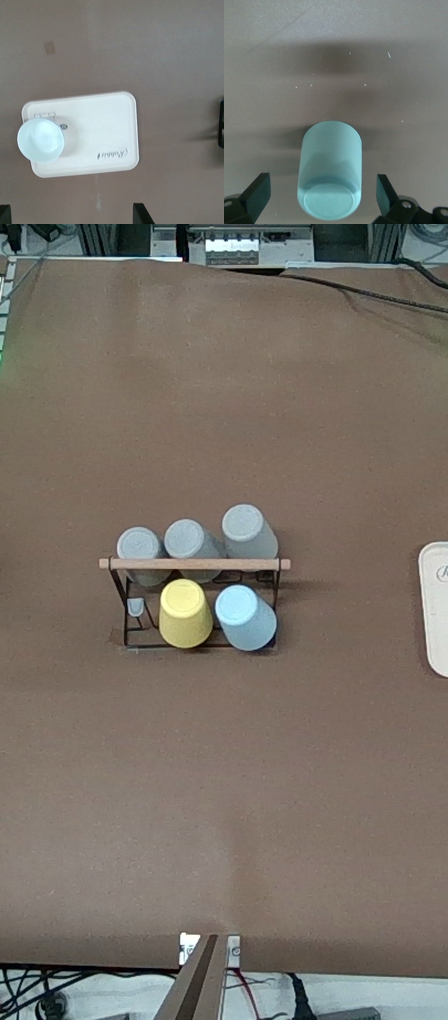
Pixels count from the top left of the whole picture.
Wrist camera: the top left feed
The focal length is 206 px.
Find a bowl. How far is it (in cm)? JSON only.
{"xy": [40, 139], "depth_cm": 56.1}
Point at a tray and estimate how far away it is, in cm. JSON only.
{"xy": [100, 133], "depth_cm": 56.9}
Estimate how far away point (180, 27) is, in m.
0.500
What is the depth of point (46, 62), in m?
0.528
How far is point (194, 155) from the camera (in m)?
0.580
